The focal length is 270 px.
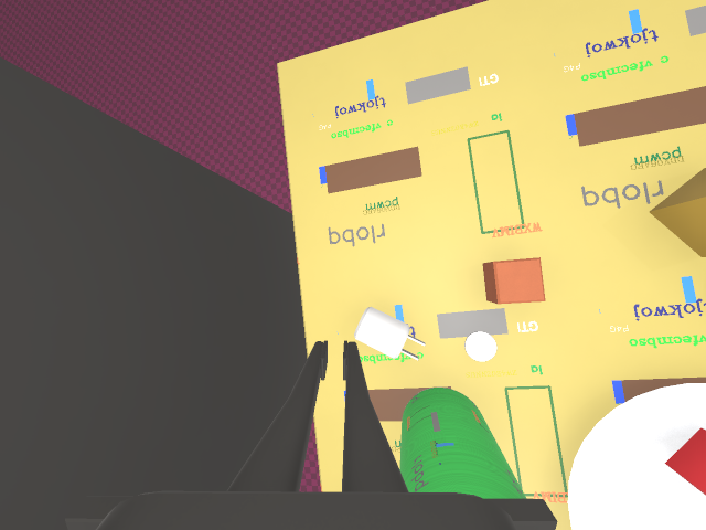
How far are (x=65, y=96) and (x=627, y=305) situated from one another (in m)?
0.559

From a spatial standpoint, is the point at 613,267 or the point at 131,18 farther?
the point at 131,18

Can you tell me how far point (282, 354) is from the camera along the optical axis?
0.674 meters

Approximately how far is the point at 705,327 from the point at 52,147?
581 millimetres

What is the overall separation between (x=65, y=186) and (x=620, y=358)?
52.3 cm

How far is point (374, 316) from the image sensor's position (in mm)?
213

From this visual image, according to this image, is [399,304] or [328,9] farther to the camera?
[328,9]

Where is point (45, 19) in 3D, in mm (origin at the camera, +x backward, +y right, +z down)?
(-1360, -1556, -1243)

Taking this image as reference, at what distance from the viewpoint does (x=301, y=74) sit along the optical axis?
10.31 inches

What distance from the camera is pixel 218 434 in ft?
1.428

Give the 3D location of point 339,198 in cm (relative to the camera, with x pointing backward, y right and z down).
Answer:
(-24.9, -1.3, -6.2)

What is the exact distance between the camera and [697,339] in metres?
0.191

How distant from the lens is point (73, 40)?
131.6cm

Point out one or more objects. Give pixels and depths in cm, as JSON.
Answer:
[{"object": "coin", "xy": [480, 346], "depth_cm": 21.8}, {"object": "plug", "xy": [384, 334], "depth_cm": 20.8}, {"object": "cube", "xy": [514, 281], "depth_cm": 18.9}, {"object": "can", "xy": [452, 448], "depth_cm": 14.2}]

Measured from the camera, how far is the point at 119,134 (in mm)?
338

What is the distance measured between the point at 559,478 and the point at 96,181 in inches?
20.77

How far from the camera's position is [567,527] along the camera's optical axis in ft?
0.663

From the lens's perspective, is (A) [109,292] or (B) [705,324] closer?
(B) [705,324]
